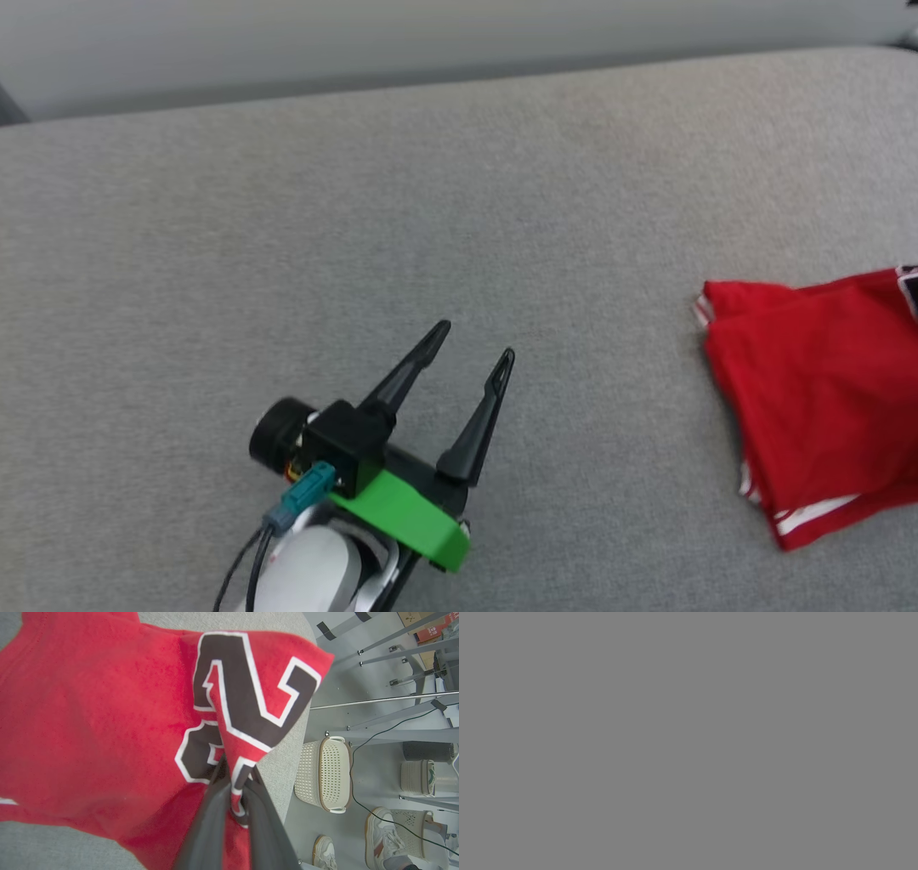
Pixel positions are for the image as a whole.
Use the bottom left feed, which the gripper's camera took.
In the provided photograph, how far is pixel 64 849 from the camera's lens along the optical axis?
140 millimetres

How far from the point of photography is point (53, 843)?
0.137 metres

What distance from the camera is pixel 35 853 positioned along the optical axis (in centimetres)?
13.1

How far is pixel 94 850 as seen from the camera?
0.150m

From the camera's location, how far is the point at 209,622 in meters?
0.200

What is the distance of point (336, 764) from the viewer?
0.773 metres

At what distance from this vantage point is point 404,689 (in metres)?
1.670
